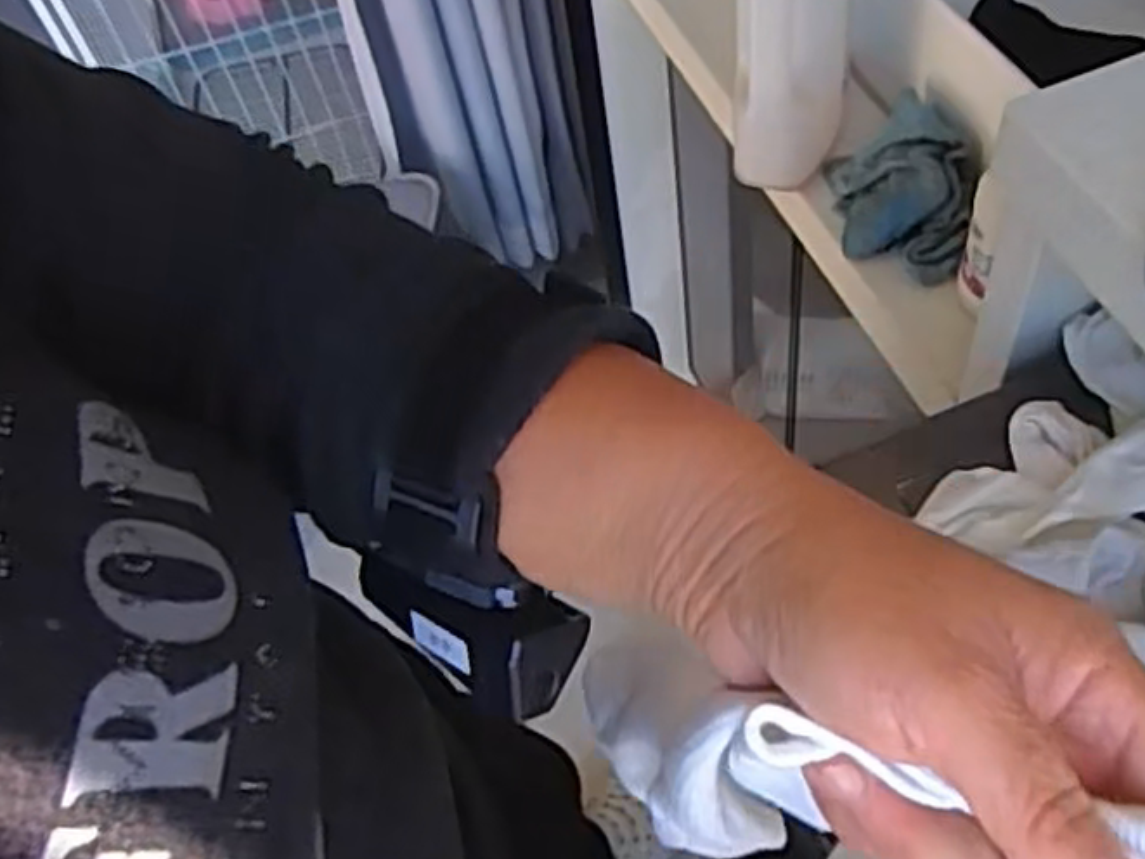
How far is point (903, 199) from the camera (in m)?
0.706
